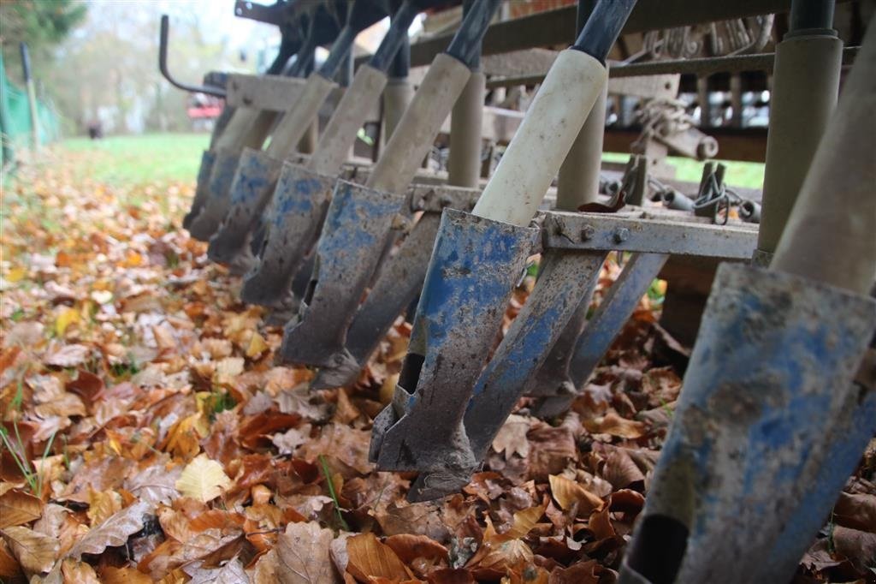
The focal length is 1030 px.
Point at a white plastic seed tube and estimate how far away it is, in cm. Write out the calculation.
Location: (542, 139)
Endpoints: (497, 219), (589, 56)
Size in pixels = sqrt((589 - 497)**2 + (219 - 56)**2) = 187 px
True size ~ 13.6 cm
Distance = focal length * true size / size in pixels = 1030 * 13.6 / 187 = 74.9 cm
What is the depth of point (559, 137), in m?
0.745
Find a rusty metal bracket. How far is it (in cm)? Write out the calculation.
Location: (648, 234)
Endpoints: (546, 227), (756, 241)
Size in pixels = sqrt((756 - 546)**2 + (241 - 227)**2) = 210 px
True size ~ 17.7 cm
Distance = focal length * true size / size in pixels = 1030 * 17.7 / 210 = 86.8 cm
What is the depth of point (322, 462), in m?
0.902
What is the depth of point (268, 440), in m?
0.982
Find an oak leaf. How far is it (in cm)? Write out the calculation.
Location: (112, 531)
Endpoints: (71, 557), (150, 506)
Size in pixels = sqrt((150 - 71)**2 + (557 - 506)**2) = 94 px
True size ~ 7.5 cm
Distance = focal length * true size / size in pixels = 1030 * 7.5 / 94 = 82.2 cm
